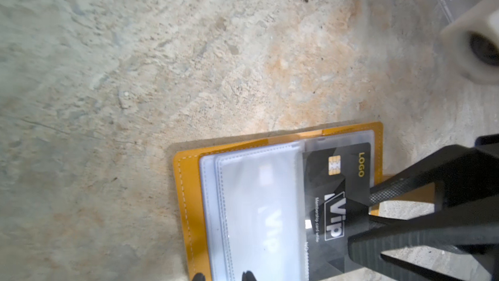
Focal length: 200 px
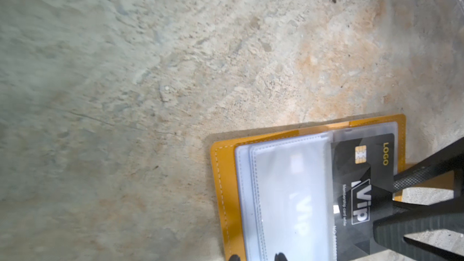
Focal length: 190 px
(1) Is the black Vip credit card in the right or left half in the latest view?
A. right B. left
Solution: A. right
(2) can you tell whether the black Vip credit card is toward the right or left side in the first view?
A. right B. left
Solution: A. right
